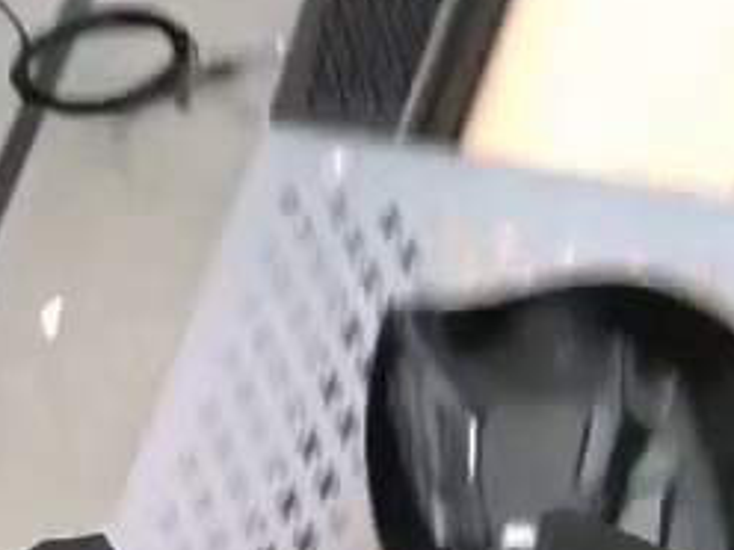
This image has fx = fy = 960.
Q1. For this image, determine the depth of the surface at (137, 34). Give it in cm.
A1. The estimated depth of the surface at (137, 34) from the camera is 162.9 cm.

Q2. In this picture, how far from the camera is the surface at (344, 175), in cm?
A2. From the viewpoint of this photo, the surface at (344, 175) is 27.0 cm away.

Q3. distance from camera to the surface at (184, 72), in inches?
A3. The distance between the lens and the surface at (184, 72) is 63.6 in.

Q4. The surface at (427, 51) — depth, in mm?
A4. The surface at (427, 51) is at a depth of 449 mm.

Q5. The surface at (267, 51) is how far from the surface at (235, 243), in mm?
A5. The distance from the surface at (235, 243) to the surface at (267, 51) is 1379 mm.

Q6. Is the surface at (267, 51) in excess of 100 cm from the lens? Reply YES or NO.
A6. YES

